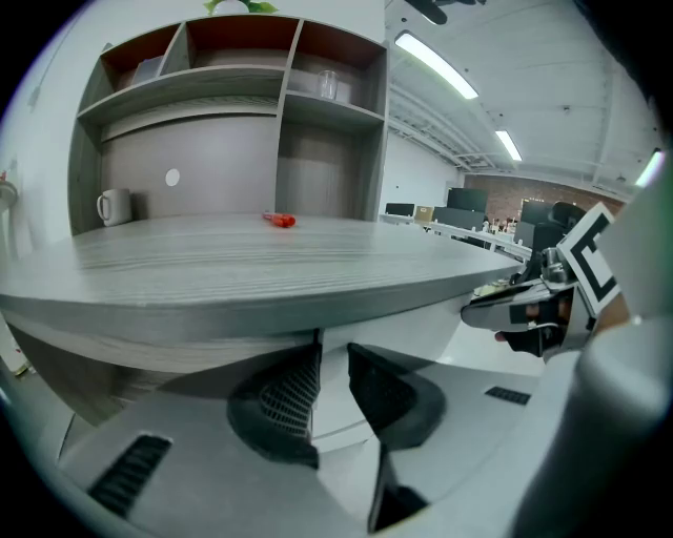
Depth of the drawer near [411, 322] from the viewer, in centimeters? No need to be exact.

13 cm

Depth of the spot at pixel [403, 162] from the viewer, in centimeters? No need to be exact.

317 cm

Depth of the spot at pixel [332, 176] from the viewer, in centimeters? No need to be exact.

44 cm

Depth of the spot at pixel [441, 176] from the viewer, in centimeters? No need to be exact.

358 cm

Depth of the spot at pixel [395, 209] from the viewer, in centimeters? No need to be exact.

295 cm

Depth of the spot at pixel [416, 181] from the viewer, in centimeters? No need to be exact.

344 cm

